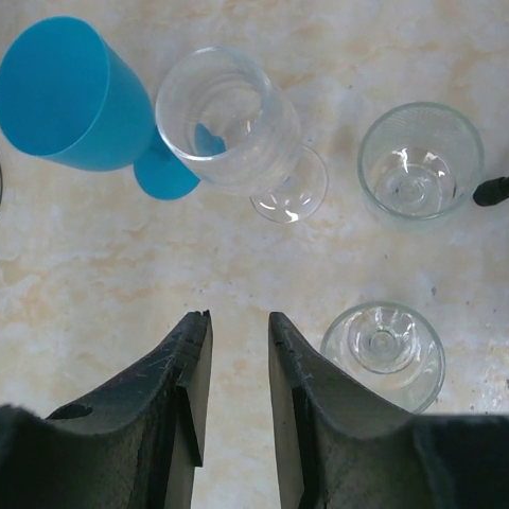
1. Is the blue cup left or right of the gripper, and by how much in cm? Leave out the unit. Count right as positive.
-11.7
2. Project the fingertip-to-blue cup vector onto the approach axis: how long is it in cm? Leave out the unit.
20.1
